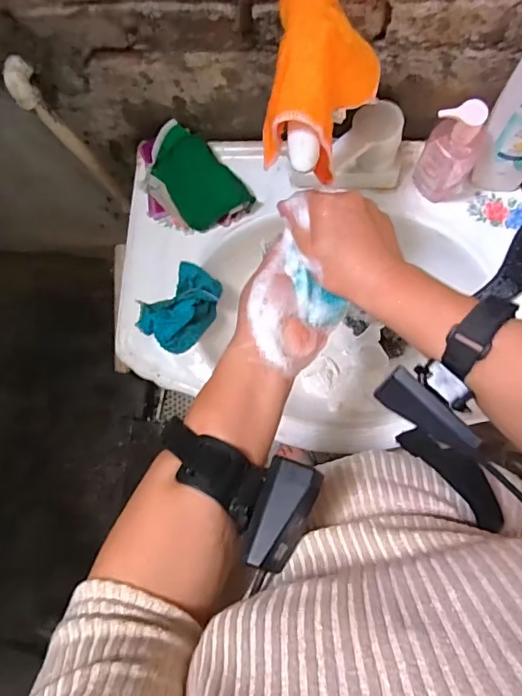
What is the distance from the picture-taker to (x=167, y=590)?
0.938 feet

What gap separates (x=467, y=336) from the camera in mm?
323

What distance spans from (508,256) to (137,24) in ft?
1.645

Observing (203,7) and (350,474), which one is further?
(203,7)

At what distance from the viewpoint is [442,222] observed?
652mm

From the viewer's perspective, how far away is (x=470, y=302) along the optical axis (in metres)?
0.341

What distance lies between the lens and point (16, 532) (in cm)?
148.7

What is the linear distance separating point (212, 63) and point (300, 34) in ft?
0.761

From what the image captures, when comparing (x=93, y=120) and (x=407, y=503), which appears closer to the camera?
(x=407, y=503)

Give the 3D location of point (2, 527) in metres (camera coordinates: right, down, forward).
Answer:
(-0.769, 0.535, 1.483)

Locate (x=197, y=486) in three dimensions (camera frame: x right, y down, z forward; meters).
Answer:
(-0.040, 0.088, 0.315)

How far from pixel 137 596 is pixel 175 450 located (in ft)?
0.296

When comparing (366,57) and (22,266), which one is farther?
(22,266)

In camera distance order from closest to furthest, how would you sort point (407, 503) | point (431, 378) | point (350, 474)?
point (431, 378) → point (407, 503) → point (350, 474)

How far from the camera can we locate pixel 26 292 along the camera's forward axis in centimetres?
158.0

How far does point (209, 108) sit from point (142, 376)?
1.185ft

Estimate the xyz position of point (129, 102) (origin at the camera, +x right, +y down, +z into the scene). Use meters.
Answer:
(-0.171, -0.320, 0.650)

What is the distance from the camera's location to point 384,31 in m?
0.499

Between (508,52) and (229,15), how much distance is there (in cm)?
28.4

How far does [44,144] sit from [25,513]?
1.141 m

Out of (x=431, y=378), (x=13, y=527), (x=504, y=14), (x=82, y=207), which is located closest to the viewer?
(x=431, y=378)

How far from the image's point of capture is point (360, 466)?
1.377ft

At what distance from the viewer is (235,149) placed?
0.711 meters
